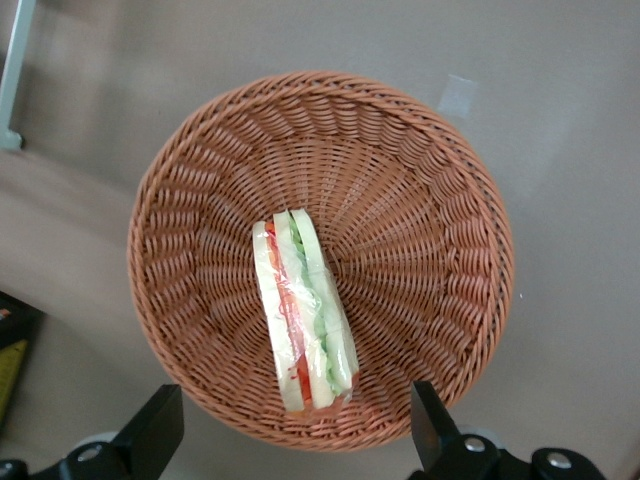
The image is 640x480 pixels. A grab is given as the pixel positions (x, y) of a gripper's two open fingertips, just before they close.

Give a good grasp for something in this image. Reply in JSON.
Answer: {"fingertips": [[260, 333], [352, 300]]}

